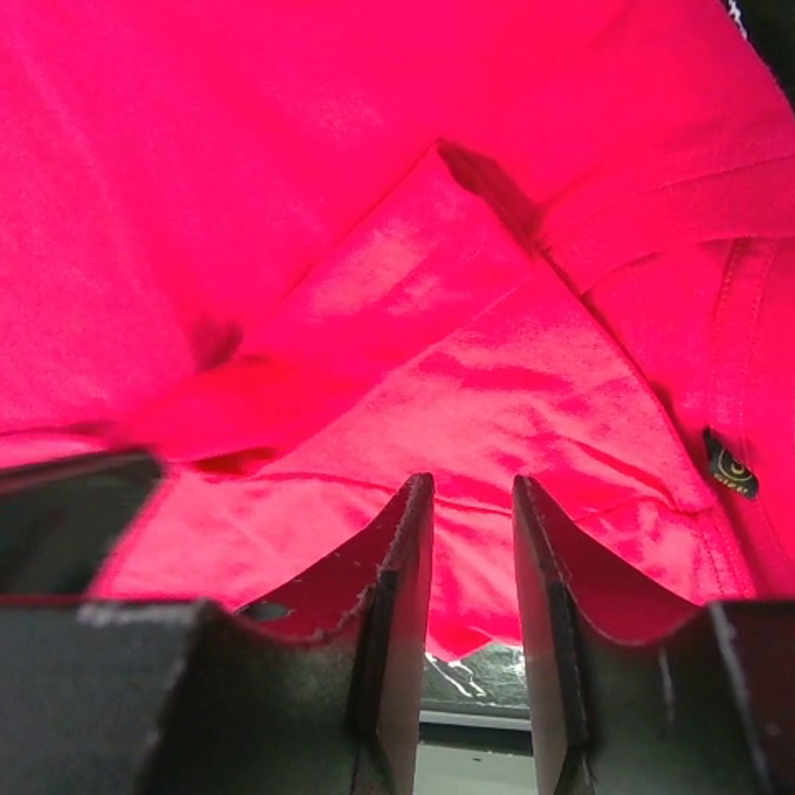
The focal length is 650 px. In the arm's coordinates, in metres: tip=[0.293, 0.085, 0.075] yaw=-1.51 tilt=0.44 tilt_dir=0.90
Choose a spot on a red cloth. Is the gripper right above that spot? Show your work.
Red cloth: pixel (358, 199)
Spot straight below the gripper: (536, 367)
Gap right in the picture ≈ -0.054 m
Gap up in the picture ≈ 0.045 m
Picture right, in the arm's axes = (cos(yaw), sin(yaw)) = (cos(-1.51), sin(-1.51)) = (0.061, -0.998)
Picture up, in the arm's axes = (-sin(yaw), cos(yaw)) = (0.998, 0.061)
Move = gap right · picture right + gap up · picture up = -0.054 · (0.061, -0.998) + 0.045 · (0.998, 0.061) = (0.042, 0.057) m
New position = tip + move = (0.293, 0.085) + (0.042, 0.057) = (0.335, 0.142) m
Length of the move = √(0.042² + 0.057²) = 0.071 m
Lined up (within 0.02 m)? 0.071 ≥ 0.02, so no
